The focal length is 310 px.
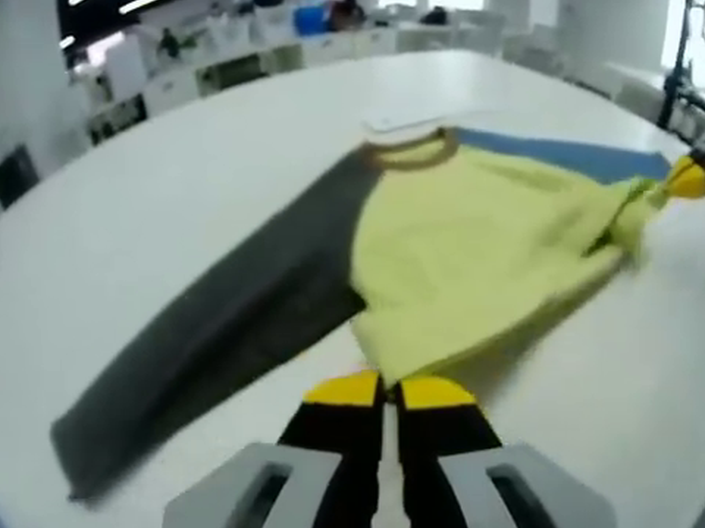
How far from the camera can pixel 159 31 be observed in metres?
3.653

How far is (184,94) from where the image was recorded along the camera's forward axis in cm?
167.7

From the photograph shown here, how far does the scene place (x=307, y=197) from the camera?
0.320m

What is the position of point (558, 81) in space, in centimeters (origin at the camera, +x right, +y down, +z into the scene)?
(62.6, -56.1, 68.1)

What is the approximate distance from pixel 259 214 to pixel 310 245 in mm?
86

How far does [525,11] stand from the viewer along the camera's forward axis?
2.477 metres

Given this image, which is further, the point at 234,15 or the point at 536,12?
the point at 234,15

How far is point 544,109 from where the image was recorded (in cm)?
49.1

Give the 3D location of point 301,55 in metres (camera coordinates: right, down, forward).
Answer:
(-0.402, -1.470, 1.840)

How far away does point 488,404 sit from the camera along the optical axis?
0.163m

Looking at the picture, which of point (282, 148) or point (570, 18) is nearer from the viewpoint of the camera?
point (282, 148)

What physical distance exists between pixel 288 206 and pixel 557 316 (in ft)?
0.883

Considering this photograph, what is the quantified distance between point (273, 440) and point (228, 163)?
377 millimetres

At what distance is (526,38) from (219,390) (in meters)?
3.833

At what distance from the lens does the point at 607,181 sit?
304 millimetres

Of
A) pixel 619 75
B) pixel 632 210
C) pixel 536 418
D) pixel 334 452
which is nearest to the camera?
pixel 334 452

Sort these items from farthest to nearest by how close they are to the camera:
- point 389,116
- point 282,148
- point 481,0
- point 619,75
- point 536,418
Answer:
point 481,0
point 619,75
point 389,116
point 282,148
point 536,418

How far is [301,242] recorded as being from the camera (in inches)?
10.70

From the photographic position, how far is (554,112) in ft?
1.579

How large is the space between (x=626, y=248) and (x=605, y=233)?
0.029 metres

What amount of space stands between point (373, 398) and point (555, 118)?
2.026 feet

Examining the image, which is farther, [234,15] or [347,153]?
[234,15]

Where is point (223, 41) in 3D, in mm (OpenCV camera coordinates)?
(-929, -1473, 1592)
